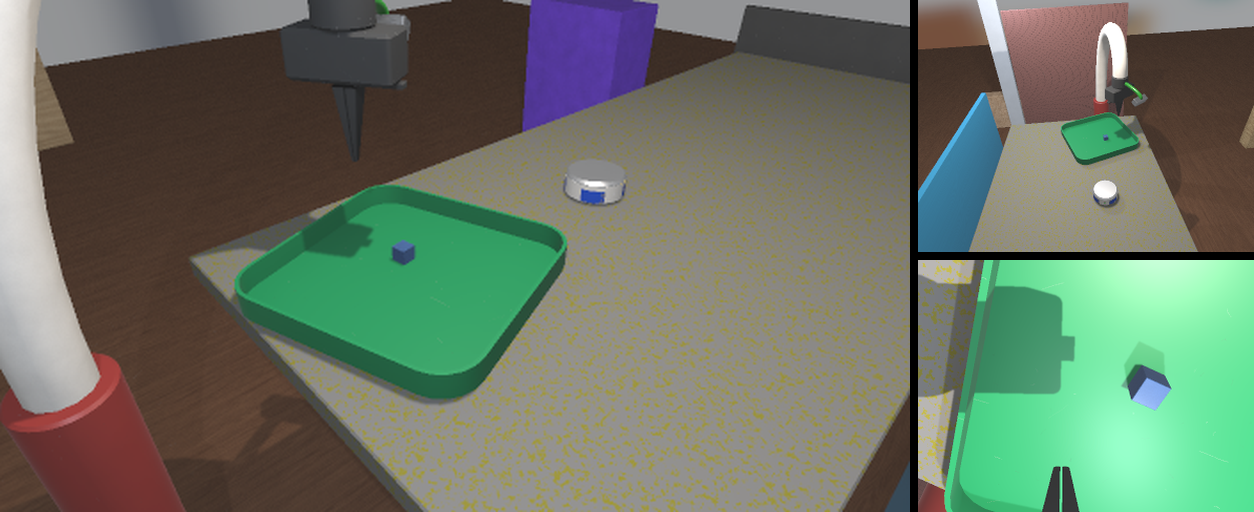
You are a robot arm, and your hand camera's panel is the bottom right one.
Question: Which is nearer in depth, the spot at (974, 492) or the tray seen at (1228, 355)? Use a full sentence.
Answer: Depth-wise, of the spot at (974, 492) and the tray seen at (1228, 355), the nearer is the tray seen at (1228, 355).

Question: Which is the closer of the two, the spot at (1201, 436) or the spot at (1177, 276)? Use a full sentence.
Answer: In this photo, of the spot at (1201, 436) and the spot at (1177, 276), the one closer to the camera is the spot at (1177, 276).

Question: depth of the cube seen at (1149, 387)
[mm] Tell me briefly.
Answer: The depth of the cube seen at (1149, 387) is 235 millimeters.

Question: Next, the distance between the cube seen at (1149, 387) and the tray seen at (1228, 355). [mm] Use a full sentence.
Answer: From the cube seen at (1149, 387) to the tray seen at (1228, 355) it is 60 millimeters.

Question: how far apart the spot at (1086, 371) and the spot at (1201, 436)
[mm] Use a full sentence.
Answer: The spot at (1201, 436) lies at a distance from the spot at (1086, 371) of about 106 millimeters.

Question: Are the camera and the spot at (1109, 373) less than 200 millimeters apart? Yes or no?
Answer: no

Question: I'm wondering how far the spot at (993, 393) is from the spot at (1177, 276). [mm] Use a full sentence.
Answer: The spot at (1177, 276) and the spot at (993, 393) are 146 millimeters apart.

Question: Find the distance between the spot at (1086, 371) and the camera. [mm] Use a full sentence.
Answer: In camera coordinates, the spot at (1086, 371) has a depth of 249 millimeters.

